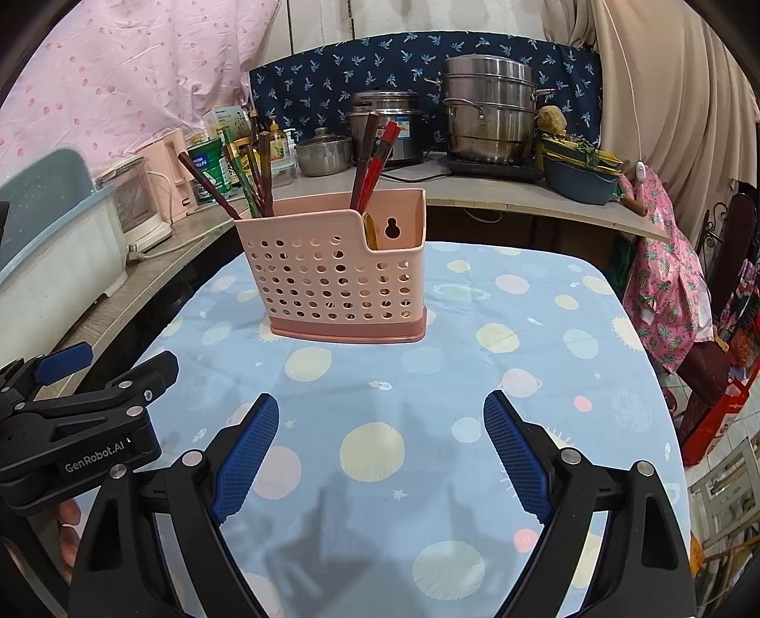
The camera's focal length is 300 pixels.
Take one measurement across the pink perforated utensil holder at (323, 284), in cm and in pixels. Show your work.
Actual size: about 15.8 cm
Edge pixels: (329, 194), (334, 342)
Apparent size = sqrt((334 - 329)^2 + (342 - 194)^2) = 148 px
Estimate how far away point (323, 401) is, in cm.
25.9
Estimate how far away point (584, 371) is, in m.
0.248
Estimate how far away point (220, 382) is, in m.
0.284
